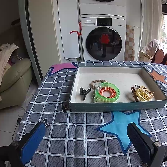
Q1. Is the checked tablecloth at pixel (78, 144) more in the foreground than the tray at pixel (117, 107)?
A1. Yep.

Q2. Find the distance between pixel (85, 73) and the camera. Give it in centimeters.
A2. 41.2 cm.

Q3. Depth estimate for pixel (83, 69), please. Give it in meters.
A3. 0.405 m.

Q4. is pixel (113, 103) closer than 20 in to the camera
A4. Yep.

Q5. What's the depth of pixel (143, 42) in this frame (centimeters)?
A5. 104.8 cm.

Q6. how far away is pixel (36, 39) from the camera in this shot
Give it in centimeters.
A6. 88.3 cm.

